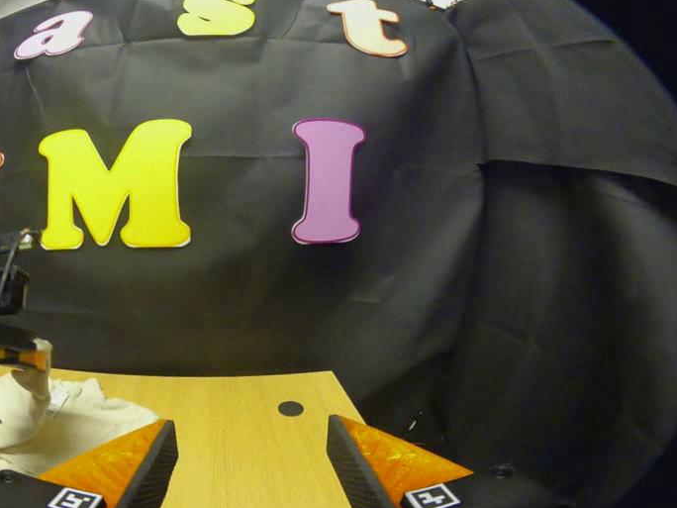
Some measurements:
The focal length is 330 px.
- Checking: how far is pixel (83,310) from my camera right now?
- Approximately 53.9 centimetres.
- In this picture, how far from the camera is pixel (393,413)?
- Approximately 93.2 centimetres.
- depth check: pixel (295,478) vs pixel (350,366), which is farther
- Pixel (350,366).
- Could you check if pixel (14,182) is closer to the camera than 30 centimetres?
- No.
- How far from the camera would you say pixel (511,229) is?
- Approximately 70.5 centimetres.
